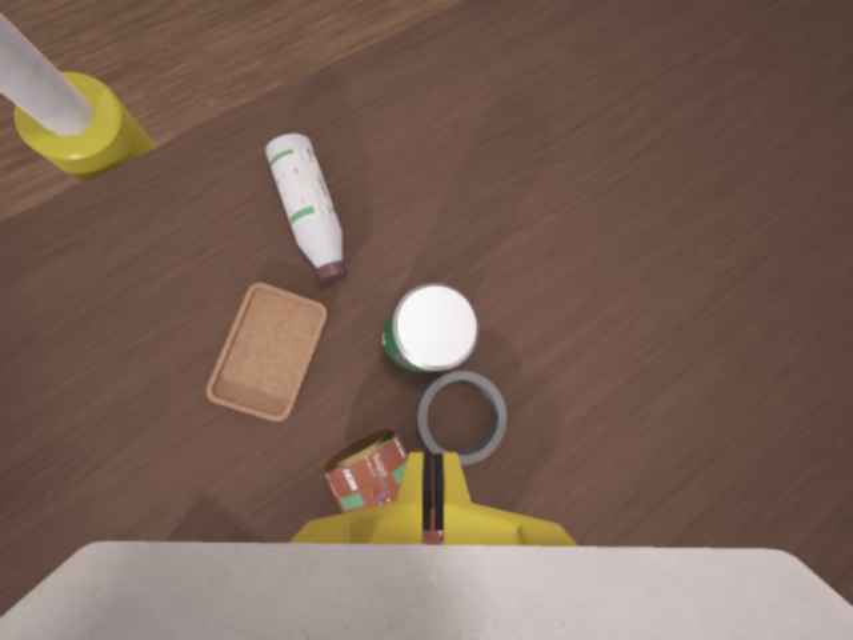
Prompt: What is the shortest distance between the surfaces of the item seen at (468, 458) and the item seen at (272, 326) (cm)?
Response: 11.8 centimeters

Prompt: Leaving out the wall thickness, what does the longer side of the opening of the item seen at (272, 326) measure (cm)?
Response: 11.4 centimeters

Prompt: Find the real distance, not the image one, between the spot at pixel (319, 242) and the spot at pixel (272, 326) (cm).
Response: 9.8 centimeters

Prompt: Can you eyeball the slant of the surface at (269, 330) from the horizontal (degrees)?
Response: 0°

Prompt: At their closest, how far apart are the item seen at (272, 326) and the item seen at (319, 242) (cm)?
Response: 1.9 centimeters

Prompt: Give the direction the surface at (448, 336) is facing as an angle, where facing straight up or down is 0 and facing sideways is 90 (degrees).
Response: 0°

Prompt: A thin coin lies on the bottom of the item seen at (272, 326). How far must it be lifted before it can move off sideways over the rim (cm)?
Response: 0.9 centimeters

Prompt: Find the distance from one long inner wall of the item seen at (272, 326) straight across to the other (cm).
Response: 7.1 centimeters

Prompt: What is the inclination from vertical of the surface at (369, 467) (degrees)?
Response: 86°

